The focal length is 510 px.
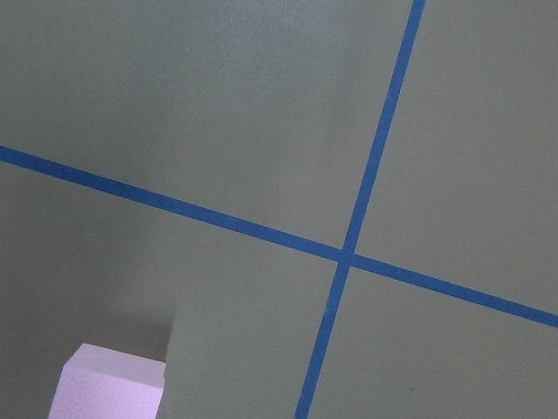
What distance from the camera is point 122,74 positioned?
0.362 meters

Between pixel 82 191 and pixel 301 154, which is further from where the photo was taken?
pixel 301 154

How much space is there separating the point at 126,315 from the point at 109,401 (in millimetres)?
74

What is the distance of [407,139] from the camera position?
40.6 cm

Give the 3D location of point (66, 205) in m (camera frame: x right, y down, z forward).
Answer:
(-0.149, -0.003, 0.354)

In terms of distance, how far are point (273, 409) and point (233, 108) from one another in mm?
227

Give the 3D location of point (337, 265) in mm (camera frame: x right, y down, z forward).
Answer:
(45, 43, 394)

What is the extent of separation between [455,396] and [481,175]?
0.179 metres

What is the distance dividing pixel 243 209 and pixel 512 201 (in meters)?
0.222

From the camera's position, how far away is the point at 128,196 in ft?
1.190

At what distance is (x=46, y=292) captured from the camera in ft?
1.152

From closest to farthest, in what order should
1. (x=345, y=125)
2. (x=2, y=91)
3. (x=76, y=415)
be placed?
(x=76, y=415) < (x=2, y=91) < (x=345, y=125)

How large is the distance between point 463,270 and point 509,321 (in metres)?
0.059

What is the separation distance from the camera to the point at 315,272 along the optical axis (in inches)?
15.37

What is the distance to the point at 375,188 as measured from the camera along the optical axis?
400mm

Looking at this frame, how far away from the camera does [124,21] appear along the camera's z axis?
1.190 ft

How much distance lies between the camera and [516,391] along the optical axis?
424 mm

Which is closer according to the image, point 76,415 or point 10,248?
point 76,415

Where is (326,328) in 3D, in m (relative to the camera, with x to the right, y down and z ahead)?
(0.036, 0.091, 0.392)

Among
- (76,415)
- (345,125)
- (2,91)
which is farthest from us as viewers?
(345,125)

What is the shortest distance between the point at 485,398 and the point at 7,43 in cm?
45.1

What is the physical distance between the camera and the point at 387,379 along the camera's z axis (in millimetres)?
402

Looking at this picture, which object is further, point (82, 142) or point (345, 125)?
point (345, 125)
